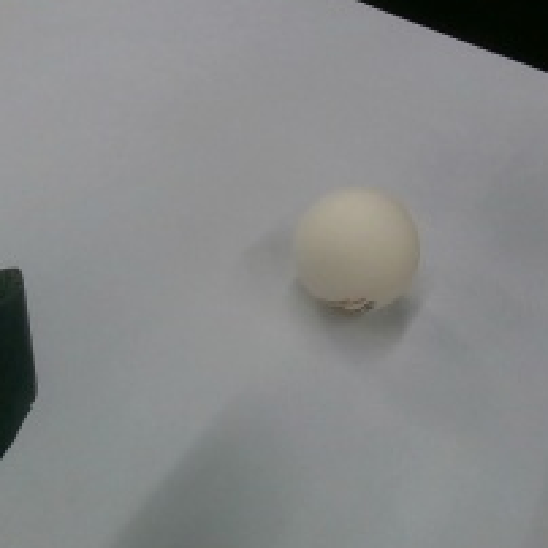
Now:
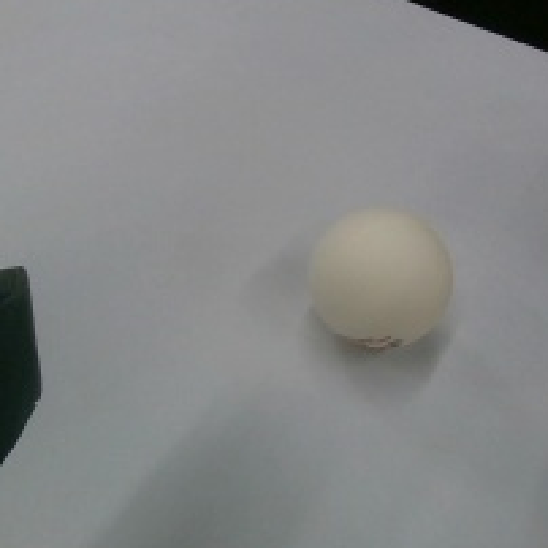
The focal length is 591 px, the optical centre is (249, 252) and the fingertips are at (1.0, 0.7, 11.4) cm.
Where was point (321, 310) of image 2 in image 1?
[304, 279]
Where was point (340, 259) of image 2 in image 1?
[322, 232]
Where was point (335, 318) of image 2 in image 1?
[316, 285]
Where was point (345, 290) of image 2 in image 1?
[326, 258]
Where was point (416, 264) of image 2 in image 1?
[389, 237]
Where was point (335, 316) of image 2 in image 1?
[316, 282]
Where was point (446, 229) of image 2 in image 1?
[416, 210]
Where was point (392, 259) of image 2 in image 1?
[366, 230]
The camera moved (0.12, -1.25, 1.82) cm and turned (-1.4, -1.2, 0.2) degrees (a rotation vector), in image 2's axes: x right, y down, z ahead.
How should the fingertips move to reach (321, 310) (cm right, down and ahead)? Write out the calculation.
Same point in image 1: (304, 279)
Lens distortion: small
With the camera's turn undone = (304, 279) rotated by (1.4, 1.2, -0.2) degrees = (317, 264)
Parallax in y = 264 - 310 = -46 px
Pixels from centre = 264 - 252 = 12 px
Depth = (focal length * move down - pixels from centre * move ahead) / parallax = (591 * (-1.25) - 12 * 1.82) / (-46) = (-738.75 - 21.84) / (-46) = -760.59 / (-46) = 16.5 cm
Right of the camera = (x - centre x) * depth / focal length = (321 - 249) * 16.5 / 591 = 2.0 cm
Down from the camera = (y - centre y) * depth / focal length = (310 - 252) * 16.5 / 591 = 1.6 cm
From the fingertips = (right, down, depth) - fingertips = (2.0, 1.6, 16.5) - (1.0, 0.7, 11.4) = (1.0, 0.9, 5.1) cm
Between the fingers? no
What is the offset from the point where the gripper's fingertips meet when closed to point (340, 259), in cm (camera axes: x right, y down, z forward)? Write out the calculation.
Same point in image 1: (322, 232)
Lens distortion: small
With the camera's turn undone = (322, 232) rotated by (1.4, 1.2, -0.2) degrees = (335, 217)
Parallax in y = 217 - 259 = -42 px
Pixels from centre = 217 - 252 = -35 px
Depth = (focal length * move down - pixels from centre * move ahead) / parallax = (591 * (-1.25) - (-35) * 1.82) / (-42) = (-738.75 - (-63.7)) / (-42) = -675.05 / (-42) = 16.1 cm
Right of the camera = (x - centre x) * depth / focal length = (340 - 249) * 16.1 / 591 = 2.5 cm
Down from the camera = (y - centre y) * depth / focal length = (259 - 252) * 16.1 / 591 = 0.2 cm
From the fingertips = (right, down, depth) - fingertips = (2.5, 0.2, 16.1) - (1.0, 0.7, 11.4) = (1.5, -0.5, 4.7) cm
Between the fingers? no
